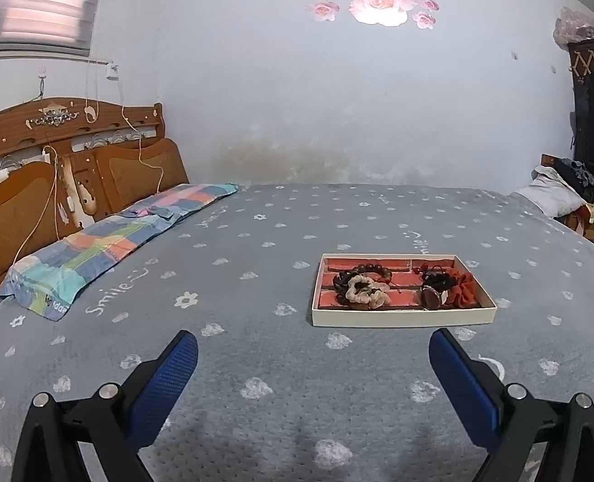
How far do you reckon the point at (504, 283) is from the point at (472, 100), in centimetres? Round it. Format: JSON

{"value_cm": 150}

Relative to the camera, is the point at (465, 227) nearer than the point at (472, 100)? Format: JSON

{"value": true}

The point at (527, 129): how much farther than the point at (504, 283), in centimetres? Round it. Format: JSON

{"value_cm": 86}

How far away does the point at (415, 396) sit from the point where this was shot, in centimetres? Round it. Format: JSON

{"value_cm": 29}

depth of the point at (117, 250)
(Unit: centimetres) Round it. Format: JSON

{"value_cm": 74}

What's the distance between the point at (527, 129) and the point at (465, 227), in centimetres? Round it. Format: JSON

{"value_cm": 135}

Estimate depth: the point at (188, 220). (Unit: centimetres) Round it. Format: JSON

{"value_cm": 111}

